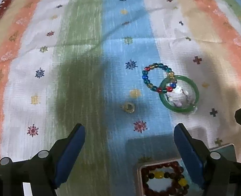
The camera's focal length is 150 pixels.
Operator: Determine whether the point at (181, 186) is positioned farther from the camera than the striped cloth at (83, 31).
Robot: no
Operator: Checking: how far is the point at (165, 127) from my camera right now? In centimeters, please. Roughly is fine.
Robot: about 23 cm
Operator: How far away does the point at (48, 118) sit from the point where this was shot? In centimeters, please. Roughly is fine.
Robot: about 23 cm
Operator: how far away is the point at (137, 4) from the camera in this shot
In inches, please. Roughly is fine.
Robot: about 14 in
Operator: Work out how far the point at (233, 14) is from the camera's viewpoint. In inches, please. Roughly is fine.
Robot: about 14 in
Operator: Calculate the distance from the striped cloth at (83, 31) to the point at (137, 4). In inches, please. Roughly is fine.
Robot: about 7 in
